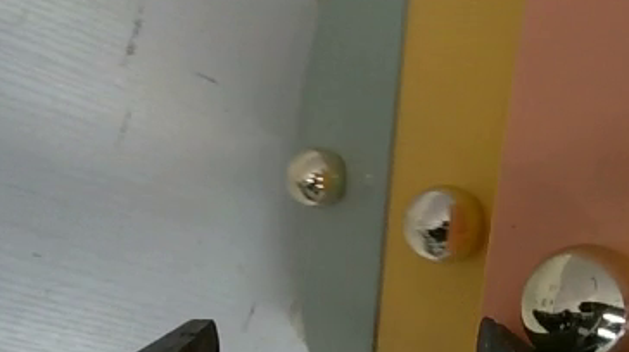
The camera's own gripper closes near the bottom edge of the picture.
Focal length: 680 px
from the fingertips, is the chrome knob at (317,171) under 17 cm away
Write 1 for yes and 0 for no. 1
